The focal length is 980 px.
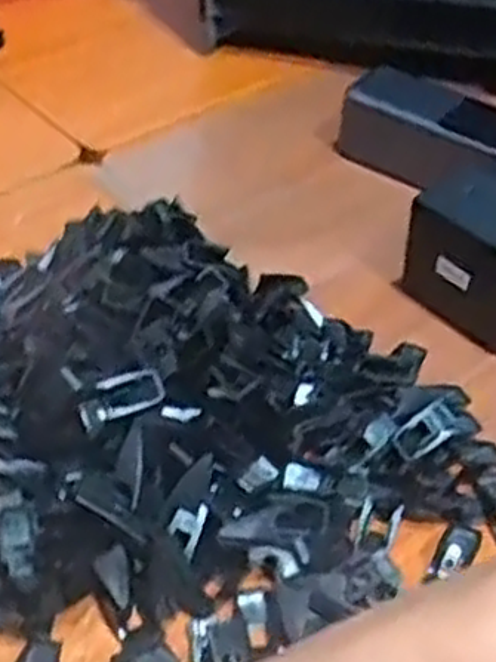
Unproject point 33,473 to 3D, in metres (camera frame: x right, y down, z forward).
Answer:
(-0.103, 0.068, 0.467)

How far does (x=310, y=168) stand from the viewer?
2.385ft

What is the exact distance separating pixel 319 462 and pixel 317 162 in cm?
30.7

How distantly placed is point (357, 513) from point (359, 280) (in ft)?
0.690

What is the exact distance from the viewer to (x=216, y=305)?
531 millimetres

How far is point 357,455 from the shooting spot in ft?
1.601

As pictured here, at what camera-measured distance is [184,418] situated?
487 millimetres

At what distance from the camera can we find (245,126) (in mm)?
755

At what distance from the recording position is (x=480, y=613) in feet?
0.964

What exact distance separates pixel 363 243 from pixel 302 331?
0.447 feet

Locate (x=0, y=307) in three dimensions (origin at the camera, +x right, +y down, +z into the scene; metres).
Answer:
(-0.143, -0.013, 0.573)

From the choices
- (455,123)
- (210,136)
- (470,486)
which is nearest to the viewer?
(470,486)

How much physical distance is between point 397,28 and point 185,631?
1.758 feet

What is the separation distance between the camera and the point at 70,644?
16.64 inches

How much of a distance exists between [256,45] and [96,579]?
0.555 metres

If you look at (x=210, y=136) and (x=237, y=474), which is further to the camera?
(x=210, y=136)

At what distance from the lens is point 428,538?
0.466 m

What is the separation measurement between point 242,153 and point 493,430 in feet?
1.048

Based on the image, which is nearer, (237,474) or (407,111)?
(237,474)

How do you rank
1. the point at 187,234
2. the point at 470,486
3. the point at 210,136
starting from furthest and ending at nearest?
the point at 210,136, the point at 187,234, the point at 470,486

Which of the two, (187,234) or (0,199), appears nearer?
(187,234)

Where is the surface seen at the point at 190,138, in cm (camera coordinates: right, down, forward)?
(-4.2, -14.0, 73.9)

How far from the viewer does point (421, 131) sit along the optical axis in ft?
2.245
